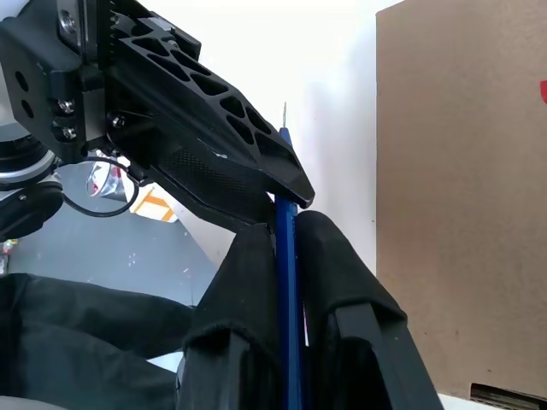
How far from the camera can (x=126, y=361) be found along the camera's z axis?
0.609 metres

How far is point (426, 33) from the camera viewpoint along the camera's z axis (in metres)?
0.133

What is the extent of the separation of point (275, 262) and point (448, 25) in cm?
11.8

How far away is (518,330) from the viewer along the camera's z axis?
0.092m

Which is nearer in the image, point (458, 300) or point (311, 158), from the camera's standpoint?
point (458, 300)

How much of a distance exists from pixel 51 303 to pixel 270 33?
610mm

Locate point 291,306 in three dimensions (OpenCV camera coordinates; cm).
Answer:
(0.5, 2.1, 6.7)

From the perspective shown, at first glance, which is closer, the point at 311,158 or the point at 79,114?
the point at 79,114

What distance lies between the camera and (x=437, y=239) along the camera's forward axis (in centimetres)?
11.3

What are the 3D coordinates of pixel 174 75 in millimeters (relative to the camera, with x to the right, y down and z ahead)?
(-28, -39, 103)

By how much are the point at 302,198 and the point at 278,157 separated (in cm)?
1.6

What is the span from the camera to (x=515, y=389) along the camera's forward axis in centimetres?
9.0

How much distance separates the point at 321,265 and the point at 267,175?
1.44 inches

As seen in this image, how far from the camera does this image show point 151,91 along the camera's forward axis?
0.325 ft

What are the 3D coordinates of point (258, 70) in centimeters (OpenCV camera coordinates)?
(-0.6, -10.9, 27.9)

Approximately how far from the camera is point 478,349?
0.320ft

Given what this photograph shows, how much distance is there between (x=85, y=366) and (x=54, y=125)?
0.583 metres

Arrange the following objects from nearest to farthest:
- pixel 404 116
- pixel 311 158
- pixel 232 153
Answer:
pixel 232 153 < pixel 404 116 < pixel 311 158

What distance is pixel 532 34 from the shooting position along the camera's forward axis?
0.108 m

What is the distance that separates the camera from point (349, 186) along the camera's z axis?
0.651 ft

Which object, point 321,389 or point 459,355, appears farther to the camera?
point 459,355

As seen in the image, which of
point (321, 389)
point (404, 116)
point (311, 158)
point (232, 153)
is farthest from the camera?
point (311, 158)

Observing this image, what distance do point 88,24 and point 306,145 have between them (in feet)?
0.505
